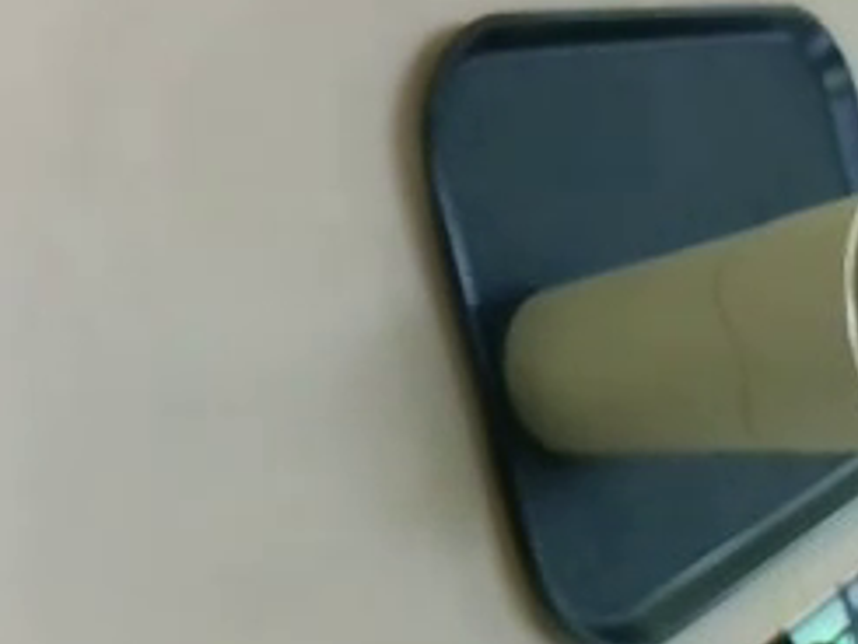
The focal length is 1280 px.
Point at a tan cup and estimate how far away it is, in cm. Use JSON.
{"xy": [723, 337], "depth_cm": 40.8}
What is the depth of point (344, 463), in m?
0.428
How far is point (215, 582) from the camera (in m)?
0.383
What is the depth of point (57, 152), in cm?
35.5
